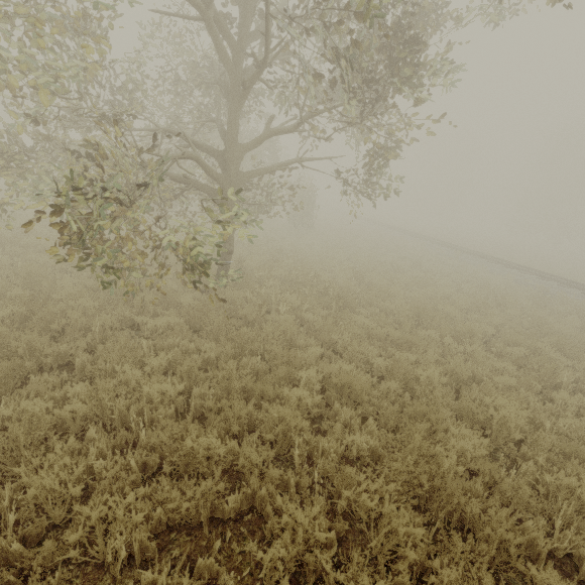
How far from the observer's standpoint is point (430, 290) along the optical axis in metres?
12.7

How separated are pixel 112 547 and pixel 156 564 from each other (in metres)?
0.44

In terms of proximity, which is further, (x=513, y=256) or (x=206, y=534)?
(x=513, y=256)

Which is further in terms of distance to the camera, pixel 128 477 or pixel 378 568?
pixel 128 477

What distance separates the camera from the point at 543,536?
3.77 m

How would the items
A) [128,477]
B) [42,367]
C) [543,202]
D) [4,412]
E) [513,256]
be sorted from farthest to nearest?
[543,202] > [513,256] > [42,367] > [4,412] > [128,477]

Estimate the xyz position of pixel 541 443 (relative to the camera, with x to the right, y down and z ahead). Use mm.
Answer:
(3969, 2412, 5273)

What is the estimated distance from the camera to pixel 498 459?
5351 millimetres

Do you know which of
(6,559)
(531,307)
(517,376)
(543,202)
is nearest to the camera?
(6,559)

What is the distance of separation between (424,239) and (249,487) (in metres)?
29.1

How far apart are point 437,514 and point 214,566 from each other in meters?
2.68

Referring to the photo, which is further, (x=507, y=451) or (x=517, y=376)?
(x=517, y=376)

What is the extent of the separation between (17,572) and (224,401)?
8.00 feet

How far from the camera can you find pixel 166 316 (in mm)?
6992

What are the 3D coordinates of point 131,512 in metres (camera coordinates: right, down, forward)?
(-1.66, 2.27, 3.30)

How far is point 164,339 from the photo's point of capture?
6552 millimetres

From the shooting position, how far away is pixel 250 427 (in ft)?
16.3

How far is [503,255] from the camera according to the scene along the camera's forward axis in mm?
28747

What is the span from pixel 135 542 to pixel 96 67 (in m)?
6.57

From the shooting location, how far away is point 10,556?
9.26 ft

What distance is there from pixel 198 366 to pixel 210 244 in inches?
88.1

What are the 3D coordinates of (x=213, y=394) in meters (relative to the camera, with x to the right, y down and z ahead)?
(-1.28, 1.65, 5.18)
